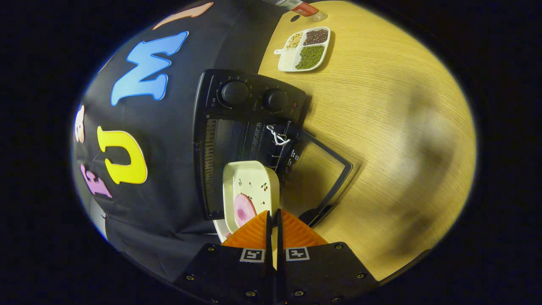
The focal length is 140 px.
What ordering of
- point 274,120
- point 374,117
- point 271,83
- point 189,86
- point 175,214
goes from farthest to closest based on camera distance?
point 175,214, point 189,86, point 274,120, point 271,83, point 374,117

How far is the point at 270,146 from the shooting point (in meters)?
0.24

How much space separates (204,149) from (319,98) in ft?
0.70

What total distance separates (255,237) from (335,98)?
0.23m

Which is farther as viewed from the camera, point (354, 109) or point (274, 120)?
point (274, 120)

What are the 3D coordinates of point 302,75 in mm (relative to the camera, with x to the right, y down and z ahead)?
(63, -191, 234)

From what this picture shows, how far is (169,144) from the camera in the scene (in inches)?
16.51

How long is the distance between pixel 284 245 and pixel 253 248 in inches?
0.86

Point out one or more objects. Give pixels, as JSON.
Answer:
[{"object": "cream dish", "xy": [252, 190]}, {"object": "door", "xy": [322, 178]}]

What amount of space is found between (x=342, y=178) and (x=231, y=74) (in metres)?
0.20

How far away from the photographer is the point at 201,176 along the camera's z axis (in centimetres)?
20.3

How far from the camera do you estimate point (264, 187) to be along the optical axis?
0.529 feet

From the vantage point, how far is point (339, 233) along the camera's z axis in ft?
0.57

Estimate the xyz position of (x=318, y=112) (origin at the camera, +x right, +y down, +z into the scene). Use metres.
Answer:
(0.081, -0.087, 0.217)

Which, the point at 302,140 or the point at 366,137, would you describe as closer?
the point at 366,137

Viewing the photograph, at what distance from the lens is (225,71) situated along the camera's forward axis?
0.13 m

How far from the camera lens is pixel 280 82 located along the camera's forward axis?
0.18 meters

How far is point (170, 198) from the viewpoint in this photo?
1.712 ft
